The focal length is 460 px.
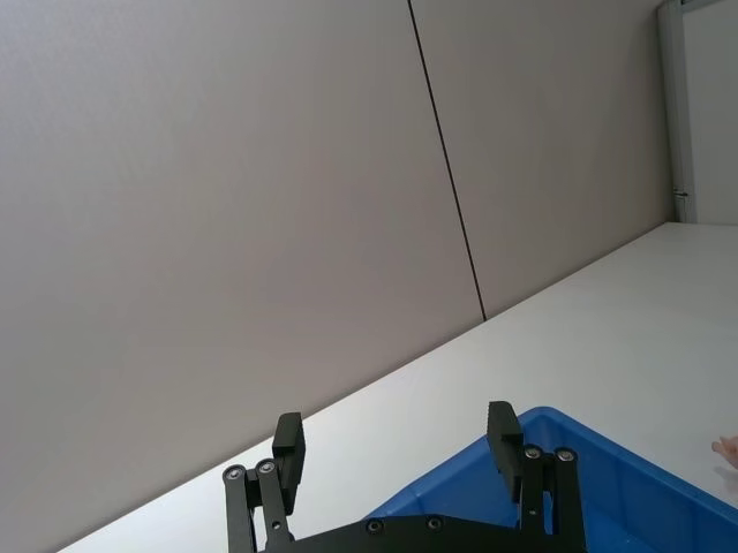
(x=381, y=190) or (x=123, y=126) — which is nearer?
(x=123, y=126)

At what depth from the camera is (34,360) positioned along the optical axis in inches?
16.34

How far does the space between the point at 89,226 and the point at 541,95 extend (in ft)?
1.919

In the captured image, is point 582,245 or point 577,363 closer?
point 577,363

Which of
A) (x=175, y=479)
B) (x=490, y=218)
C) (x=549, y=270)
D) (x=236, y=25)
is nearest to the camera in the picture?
(x=236, y=25)

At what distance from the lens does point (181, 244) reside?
1.520 ft

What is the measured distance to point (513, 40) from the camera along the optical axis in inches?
23.66

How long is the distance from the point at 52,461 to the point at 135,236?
0.757 feet

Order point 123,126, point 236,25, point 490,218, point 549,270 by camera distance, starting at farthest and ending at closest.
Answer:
point 549,270, point 490,218, point 236,25, point 123,126

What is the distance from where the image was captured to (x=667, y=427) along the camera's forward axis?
1.272 ft

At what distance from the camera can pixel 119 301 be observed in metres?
0.442

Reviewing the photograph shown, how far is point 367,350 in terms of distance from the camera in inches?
22.90

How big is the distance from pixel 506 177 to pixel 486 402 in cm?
31.8

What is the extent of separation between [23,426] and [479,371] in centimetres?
46.8

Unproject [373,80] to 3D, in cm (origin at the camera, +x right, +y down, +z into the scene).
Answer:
(0.2, -22.2, 53.0)

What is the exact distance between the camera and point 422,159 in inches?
22.62

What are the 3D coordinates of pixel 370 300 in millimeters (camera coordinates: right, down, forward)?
(0, 38, 572)

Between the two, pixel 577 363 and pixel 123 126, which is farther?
pixel 577 363

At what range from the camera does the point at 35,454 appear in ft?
1.398

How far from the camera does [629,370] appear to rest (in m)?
0.470

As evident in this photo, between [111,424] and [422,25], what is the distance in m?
0.562

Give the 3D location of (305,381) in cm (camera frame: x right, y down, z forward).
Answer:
(-8.0, 13.5, 54.8)

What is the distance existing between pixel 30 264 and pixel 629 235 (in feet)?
2.721
